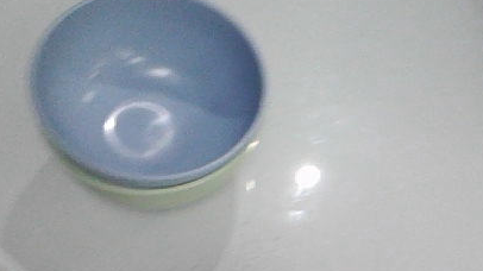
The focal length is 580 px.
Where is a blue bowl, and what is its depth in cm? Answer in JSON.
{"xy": [148, 80], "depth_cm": 39.5}
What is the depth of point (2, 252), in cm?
35.5
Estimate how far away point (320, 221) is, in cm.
38.5
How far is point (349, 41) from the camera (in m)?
0.473
